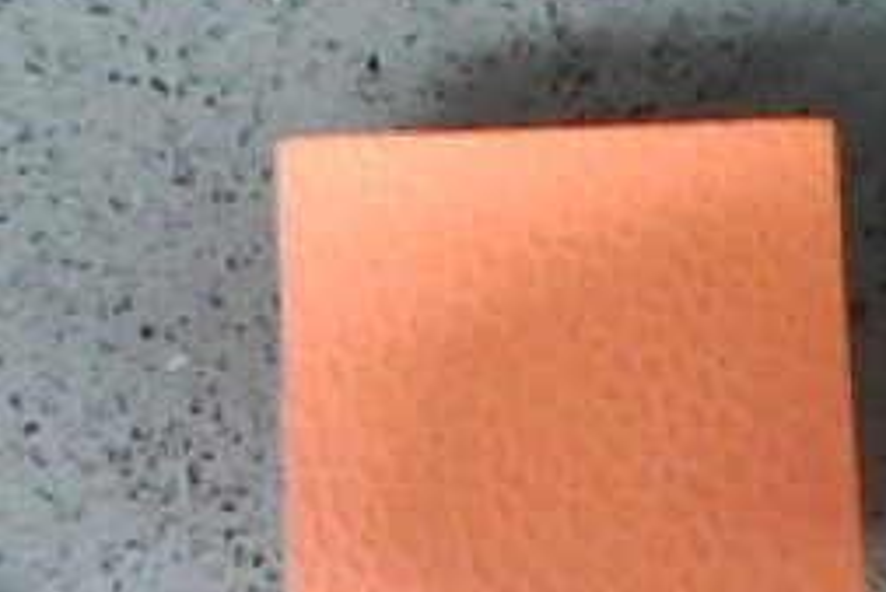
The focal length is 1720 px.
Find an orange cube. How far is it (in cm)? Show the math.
Position in the image: (569, 394)
Opposite edges: (283, 424), (850, 404)
Size in the image = sqrt((850 - 283)^2 + (424 - 404)^2) = 567 px
Real size: about 5.9 cm
Depth = focal length * real size / size in the image = 1720 * 5.9 / 567 = 17.9 cm
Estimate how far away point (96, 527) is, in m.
0.242
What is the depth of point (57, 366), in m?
0.243
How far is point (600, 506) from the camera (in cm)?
18.0
